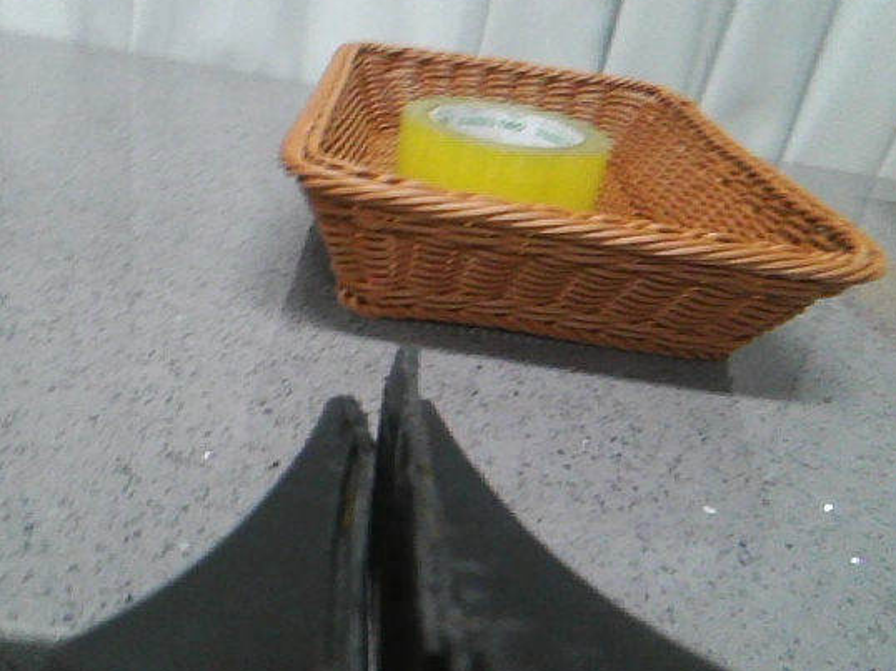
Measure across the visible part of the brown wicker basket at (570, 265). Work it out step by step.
True span ≈ 23.6 cm
Opposite edges: (286, 167), (877, 246)
Span in the image = √((877 - 286)² + (246 - 167)²) = 596 px
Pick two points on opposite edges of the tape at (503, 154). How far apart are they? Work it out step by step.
True span ≈ 10.5 cm
Opposite edges: (400, 131), (605, 169)
Span in the image = √((605 - 400)² + (169 - 131)²) = 208 px
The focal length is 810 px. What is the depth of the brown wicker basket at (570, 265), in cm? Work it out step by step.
Depth = focal length · true span / span in the image = 810 · 23.6 / 596 = 32.1 cm
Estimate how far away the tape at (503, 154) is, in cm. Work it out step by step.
Depth = focal length · true span / span in the image = 810 · 10.5 / 208 = 40.9 cm
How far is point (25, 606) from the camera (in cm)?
19.0
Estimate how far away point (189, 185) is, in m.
0.464
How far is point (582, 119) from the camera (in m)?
0.607
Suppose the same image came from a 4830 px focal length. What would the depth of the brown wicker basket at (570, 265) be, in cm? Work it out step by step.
Depth = focal length · true span / span in the image = 4830 · 23.6 / 596 = 191.3 cm
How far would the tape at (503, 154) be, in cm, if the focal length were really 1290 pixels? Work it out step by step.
Depth = focal length · true span / span in the image = 1290 · 10.5 / 208 = 65.1 cm
